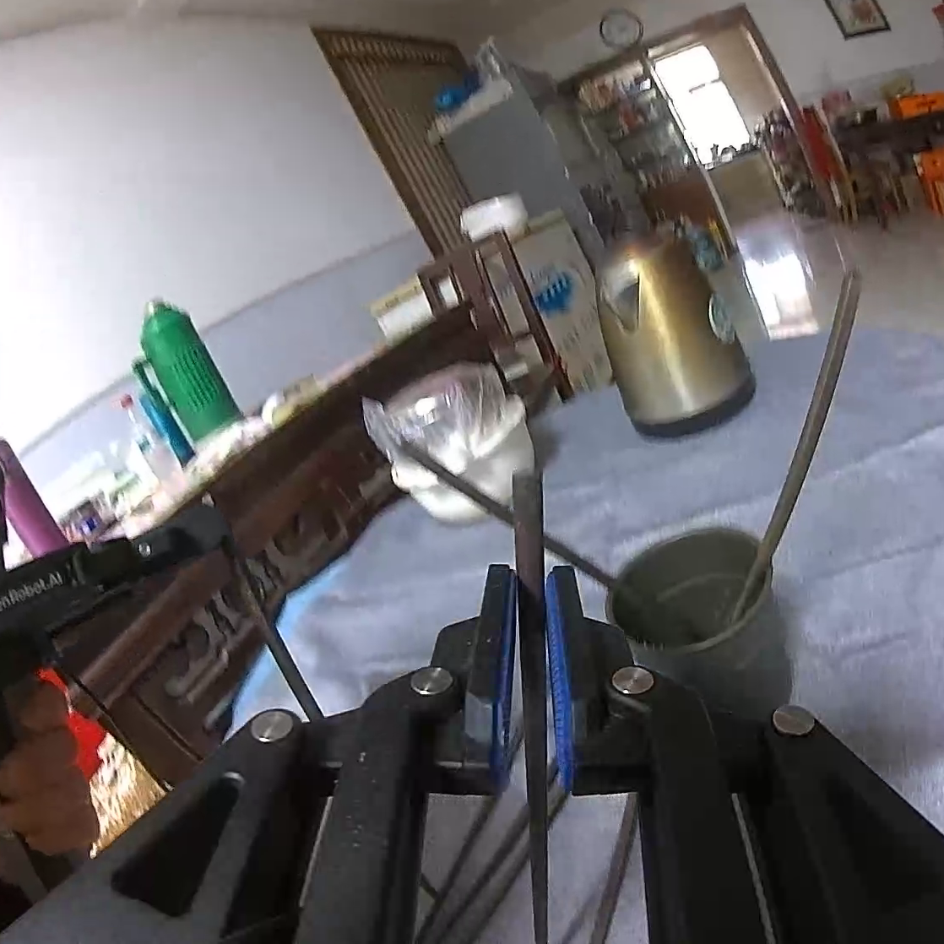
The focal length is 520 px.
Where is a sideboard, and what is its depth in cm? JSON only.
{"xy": [315, 471], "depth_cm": 69.5}
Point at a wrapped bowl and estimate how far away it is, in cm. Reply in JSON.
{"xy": [469, 456], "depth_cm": 54.5}
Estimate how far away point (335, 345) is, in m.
1.969
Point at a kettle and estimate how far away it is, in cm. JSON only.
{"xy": [670, 346], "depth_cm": 50.4}
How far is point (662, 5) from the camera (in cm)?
306.4
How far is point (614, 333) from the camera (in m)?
0.534
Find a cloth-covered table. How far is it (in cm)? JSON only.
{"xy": [939, 487], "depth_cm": 28.6}
